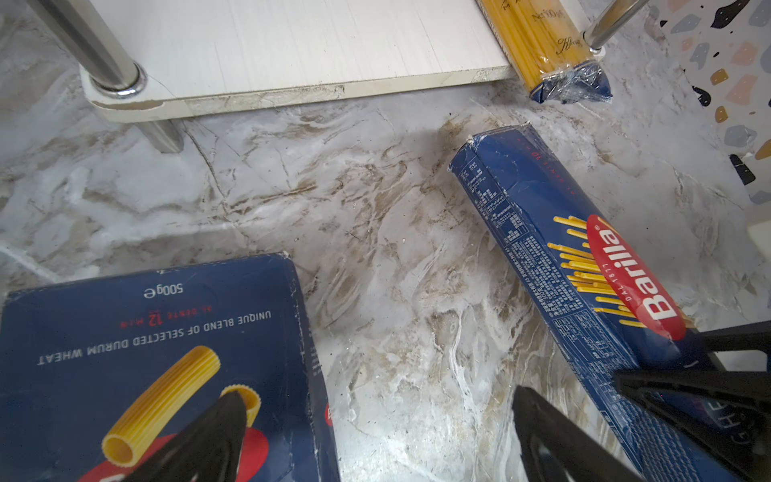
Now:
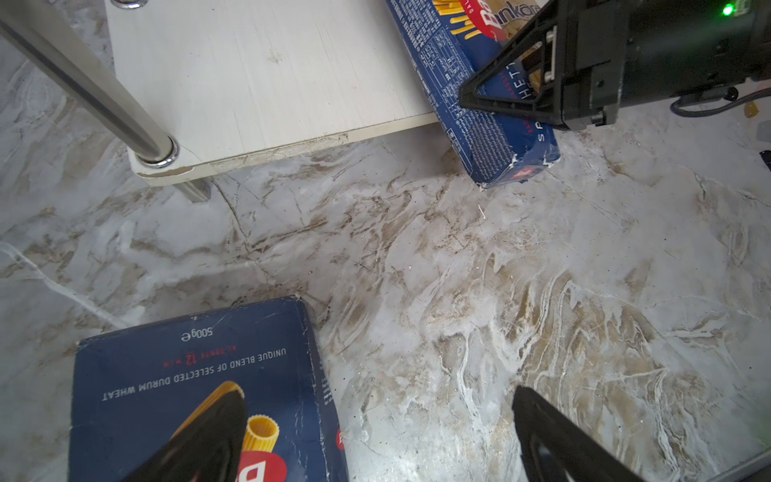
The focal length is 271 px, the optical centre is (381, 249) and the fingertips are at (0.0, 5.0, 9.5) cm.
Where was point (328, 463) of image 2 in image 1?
[316, 439]
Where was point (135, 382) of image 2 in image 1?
[82, 345]
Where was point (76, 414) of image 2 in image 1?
[4, 381]
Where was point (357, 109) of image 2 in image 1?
[356, 61]
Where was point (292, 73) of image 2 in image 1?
[284, 10]
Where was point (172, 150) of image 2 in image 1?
[138, 80]
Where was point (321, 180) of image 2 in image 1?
[311, 142]
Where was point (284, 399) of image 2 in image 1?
[266, 368]
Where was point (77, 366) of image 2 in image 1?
[5, 323]
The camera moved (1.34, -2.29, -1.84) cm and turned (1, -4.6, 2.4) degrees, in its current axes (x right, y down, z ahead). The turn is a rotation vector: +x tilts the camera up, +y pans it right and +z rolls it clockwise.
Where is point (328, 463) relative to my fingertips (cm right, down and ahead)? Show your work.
In image 1: (316, 439)
Lens distortion: small, but non-square pixels can throw off triangulation
Depth ≈ 16.8 cm
Right of the camera ≈ -3.3 cm
Down from the camera ≈ 12.4 cm
From the fingertips = (right, down, depth) - fingertips = (-3.3, 12.4, 16.8) - (0.0, 5.0, 9.5) = (-3.3, 7.4, 7.3) cm
If I closed now, would that point be between the fingertips? no
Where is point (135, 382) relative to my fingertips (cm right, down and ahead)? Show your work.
In image 1: (82, 345)
Lens distortion: small, but non-square pixels can throw off triangulation
Depth ≈ 16.5 cm
Right of the camera ≈ -15.0 cm
Down from the camera ≈ 7.6 cm
From the fingertips = (right, down, depth) - fingertips = (-15.0, 7.6, 16.5) - (0.0, 5.0, 9.5) = (-15.0, 2.6, 7.0) cm
If I closed now, would that point be between the fingertips? no
